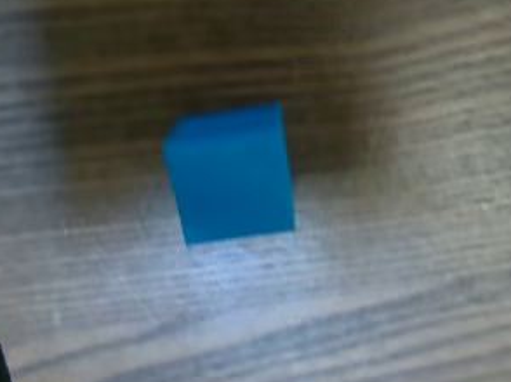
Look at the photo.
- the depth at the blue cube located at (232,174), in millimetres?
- 125 mm
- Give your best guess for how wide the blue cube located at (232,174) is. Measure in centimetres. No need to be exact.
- 3 cm
